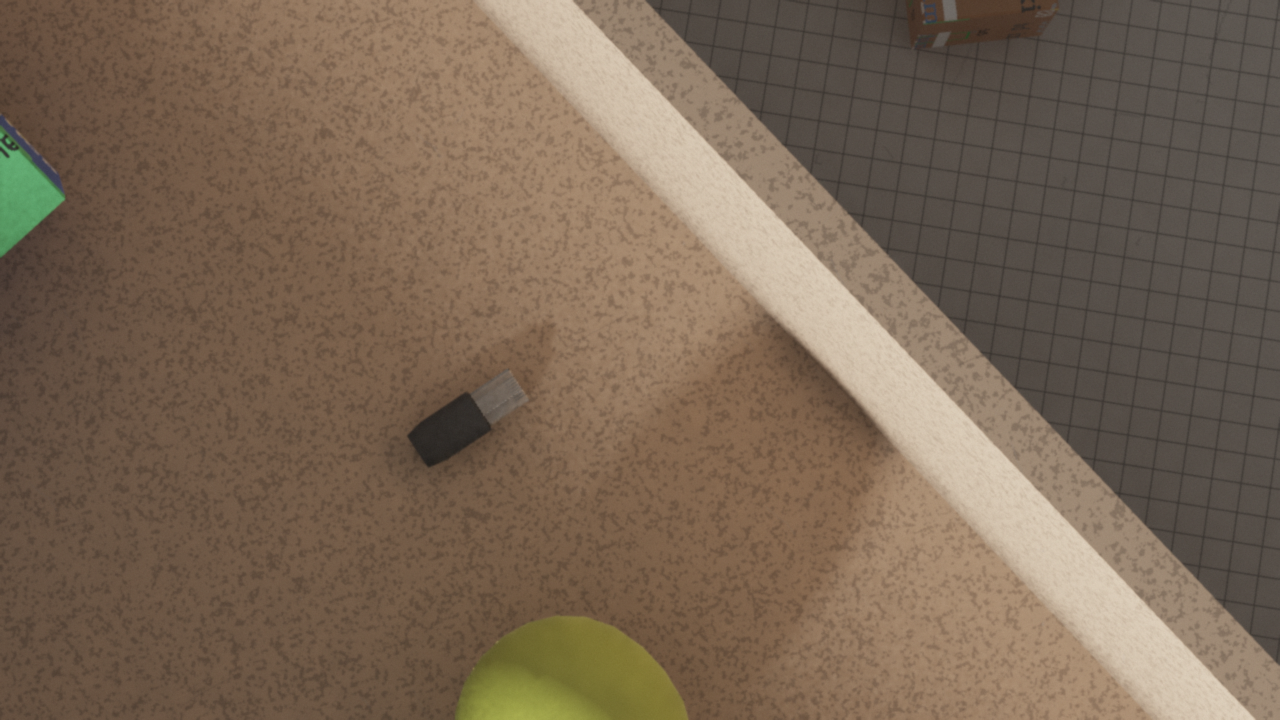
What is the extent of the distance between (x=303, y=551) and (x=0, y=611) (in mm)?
98

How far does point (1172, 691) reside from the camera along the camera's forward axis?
2.380 feet

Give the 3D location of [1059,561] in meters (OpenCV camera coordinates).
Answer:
(0.117, 0.056, 0.713)

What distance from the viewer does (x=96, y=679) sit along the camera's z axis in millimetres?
812

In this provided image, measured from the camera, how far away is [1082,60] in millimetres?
833

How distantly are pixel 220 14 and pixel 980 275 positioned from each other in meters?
0.262

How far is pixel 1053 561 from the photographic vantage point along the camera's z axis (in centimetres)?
72.2

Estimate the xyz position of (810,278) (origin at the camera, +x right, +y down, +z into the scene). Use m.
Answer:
(0.046, -0.022, 0.691)

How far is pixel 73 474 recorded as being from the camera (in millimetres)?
819

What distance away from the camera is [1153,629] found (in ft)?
2.190

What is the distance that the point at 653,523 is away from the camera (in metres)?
0.816

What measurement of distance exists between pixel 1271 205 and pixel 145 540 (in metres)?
0.379

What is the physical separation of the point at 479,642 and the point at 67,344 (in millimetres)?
164

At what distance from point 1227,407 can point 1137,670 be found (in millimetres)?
112

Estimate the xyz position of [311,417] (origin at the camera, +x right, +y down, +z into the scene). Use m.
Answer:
(-0.106, 0.018, 0.820)

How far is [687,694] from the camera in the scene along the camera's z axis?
81.0 cm

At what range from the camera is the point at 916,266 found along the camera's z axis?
32.54 inches

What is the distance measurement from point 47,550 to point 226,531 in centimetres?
5.8
